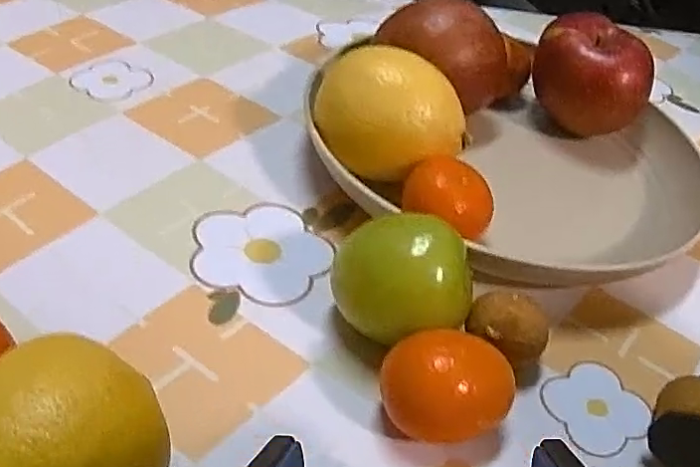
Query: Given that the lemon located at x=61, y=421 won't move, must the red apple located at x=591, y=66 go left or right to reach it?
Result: left
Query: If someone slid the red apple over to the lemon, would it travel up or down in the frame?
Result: down
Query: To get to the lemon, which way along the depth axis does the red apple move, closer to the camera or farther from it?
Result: closer
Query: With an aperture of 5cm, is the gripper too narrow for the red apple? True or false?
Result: true
